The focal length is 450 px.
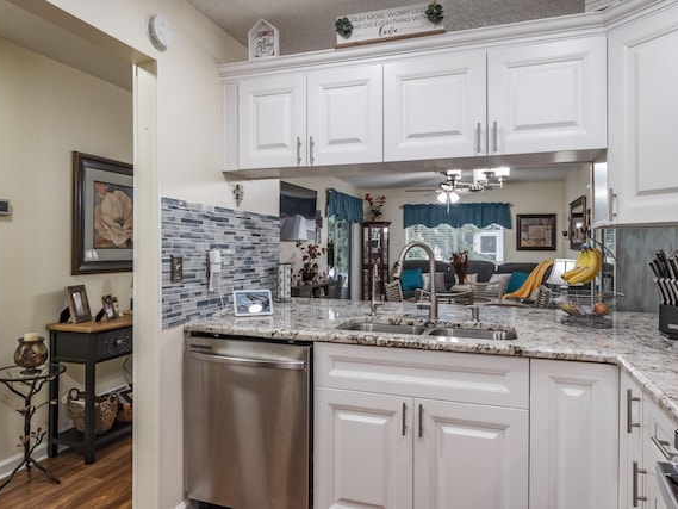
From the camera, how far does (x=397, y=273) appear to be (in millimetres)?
2181

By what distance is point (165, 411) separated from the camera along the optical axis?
1921 mm

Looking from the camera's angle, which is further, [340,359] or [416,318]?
[416,318]

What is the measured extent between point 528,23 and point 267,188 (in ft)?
5.26

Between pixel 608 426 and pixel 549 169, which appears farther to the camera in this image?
pixel 549 169

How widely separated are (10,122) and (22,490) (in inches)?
76.6

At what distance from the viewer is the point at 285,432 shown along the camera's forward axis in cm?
181

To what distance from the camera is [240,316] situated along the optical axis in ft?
7.17

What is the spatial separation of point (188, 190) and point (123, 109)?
5.10 feet

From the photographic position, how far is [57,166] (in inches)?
107

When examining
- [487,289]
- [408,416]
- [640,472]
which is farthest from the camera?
[487,289]

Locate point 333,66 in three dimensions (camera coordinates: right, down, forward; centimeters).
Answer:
(-3, -88, 211)

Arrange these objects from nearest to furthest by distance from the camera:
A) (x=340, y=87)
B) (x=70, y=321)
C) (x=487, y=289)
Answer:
(x=340, y=87), (x=70, y=321), (x=487, y=289)

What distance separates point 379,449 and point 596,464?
0.72 metres

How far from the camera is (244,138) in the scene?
227 cm

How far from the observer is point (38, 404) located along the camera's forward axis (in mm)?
2580

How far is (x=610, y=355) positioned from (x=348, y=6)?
1.83 metres

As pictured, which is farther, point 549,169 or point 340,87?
point 549,169

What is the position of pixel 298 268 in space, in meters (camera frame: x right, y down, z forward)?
(-0.51, 0.18, 5.59)

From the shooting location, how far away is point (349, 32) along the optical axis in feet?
6.72

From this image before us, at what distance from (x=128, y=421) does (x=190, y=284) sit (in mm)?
1393

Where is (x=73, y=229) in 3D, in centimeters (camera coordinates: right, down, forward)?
(-167, -16, 278)

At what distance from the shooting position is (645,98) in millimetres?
1641
